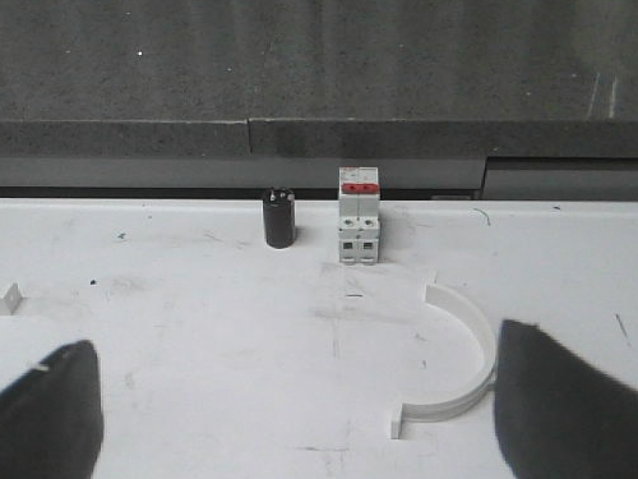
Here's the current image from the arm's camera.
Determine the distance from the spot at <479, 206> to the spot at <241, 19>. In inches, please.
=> The distance is about 14.8 inches.
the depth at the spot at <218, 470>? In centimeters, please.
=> The depth is 42.1 centimeters.
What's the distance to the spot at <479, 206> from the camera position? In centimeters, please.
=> About 62.9 centimeters from the camera.
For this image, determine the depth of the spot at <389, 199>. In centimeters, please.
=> The camera is 64.9 centimeters from the spot at <389, 199>.
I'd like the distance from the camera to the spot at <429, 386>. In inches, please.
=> Estimated at 18.5 inches.
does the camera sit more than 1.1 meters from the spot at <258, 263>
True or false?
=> false
